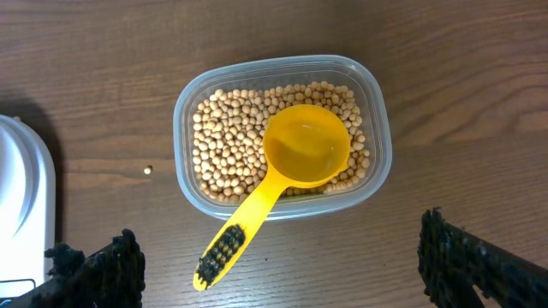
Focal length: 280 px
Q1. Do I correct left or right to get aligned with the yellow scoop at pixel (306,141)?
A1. right

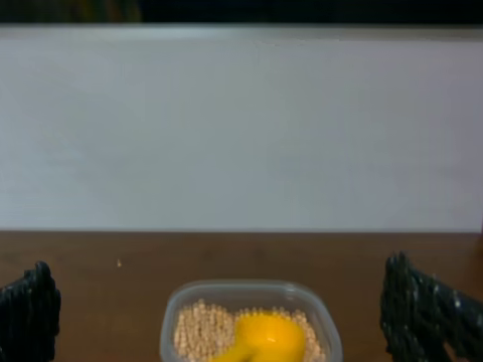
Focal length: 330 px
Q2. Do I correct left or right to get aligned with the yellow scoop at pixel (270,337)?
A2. right

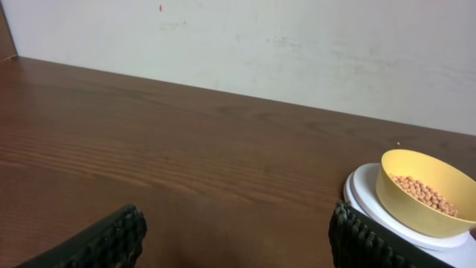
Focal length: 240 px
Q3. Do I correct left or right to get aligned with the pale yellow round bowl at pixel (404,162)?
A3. right

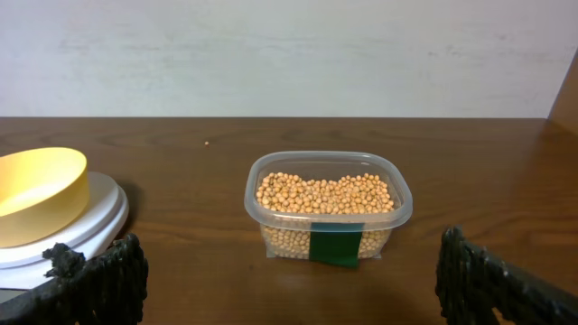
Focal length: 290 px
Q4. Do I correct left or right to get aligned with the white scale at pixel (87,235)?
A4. left

